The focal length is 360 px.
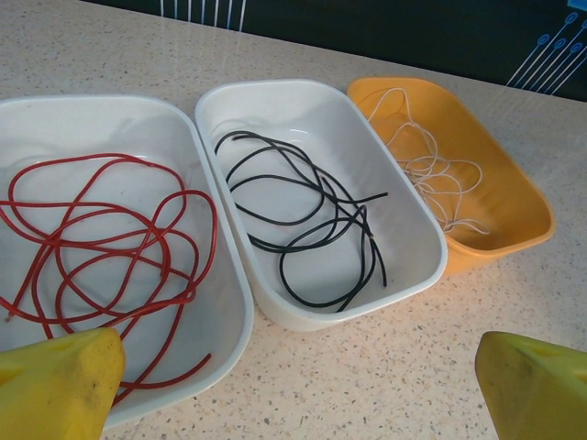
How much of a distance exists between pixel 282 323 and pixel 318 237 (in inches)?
3.96

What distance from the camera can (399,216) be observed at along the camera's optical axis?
0.327m

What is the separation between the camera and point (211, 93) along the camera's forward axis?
32.7 centimetres

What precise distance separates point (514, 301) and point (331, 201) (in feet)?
0.700

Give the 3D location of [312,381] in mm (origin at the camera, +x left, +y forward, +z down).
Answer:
(-14, 266, 122)

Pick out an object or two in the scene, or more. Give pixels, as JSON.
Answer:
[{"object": "red cable", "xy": [101, 229]}, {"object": "black cable", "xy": [337, 218]}]

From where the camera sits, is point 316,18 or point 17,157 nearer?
point 17,157

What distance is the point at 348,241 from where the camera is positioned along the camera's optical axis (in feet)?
1.131

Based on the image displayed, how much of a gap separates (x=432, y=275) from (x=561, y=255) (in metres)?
0.266

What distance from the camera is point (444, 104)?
449 mm

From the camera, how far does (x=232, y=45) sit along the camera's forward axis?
0.500 m

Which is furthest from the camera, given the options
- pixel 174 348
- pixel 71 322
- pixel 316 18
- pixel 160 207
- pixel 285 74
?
pixel 316 18

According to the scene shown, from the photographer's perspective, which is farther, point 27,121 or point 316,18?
point 316,18

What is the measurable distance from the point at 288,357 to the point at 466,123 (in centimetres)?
34.6

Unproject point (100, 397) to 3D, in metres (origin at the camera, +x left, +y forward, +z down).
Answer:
(0.046, 0.085, 0.043)

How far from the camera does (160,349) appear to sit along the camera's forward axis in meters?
0.250

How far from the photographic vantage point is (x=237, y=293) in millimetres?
233

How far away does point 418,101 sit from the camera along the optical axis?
0.460m
